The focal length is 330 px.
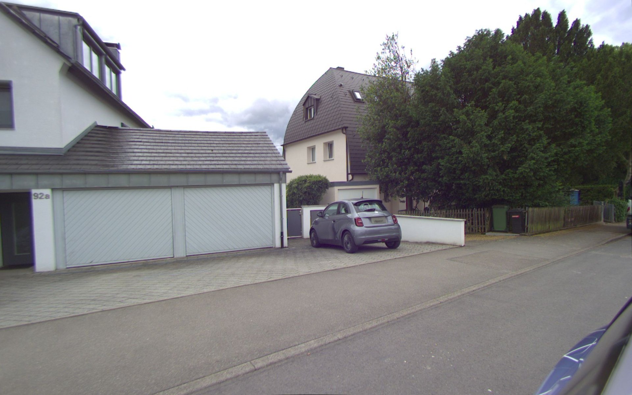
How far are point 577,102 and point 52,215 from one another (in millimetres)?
16762

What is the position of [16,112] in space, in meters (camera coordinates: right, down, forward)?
(-8.42, -2.23, 9.32)

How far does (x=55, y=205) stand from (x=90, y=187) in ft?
3.05

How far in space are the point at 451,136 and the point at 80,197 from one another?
1272 cm

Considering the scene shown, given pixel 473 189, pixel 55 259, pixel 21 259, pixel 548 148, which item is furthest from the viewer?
pixel 473 189

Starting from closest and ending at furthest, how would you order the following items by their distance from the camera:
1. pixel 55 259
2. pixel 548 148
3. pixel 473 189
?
pixel 55 259 < pixel 548 148 < pixel 473 189

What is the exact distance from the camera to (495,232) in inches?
508

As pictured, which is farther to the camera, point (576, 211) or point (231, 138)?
point (576, 211)

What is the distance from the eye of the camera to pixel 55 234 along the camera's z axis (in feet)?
29.2

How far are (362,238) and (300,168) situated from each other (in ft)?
56.6

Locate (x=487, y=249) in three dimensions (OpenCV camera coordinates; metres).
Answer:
(4.78, 1.46, 8.86)

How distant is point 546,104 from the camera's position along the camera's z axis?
11807 millimetres

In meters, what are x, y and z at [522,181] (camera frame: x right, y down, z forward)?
(8.01, -0.43, 12.41)

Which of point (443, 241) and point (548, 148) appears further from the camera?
point (548, 148)

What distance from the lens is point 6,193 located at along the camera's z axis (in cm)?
946

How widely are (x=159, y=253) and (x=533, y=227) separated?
13.1 m

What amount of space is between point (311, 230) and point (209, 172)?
3.93 meters

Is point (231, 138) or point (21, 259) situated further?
point (231, 138)

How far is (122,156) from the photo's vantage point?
32.9 ft

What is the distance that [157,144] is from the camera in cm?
1151

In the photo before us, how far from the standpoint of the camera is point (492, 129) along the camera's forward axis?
12.1 meters

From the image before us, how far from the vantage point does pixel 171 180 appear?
32.8ft

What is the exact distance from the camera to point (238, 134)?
13.8m
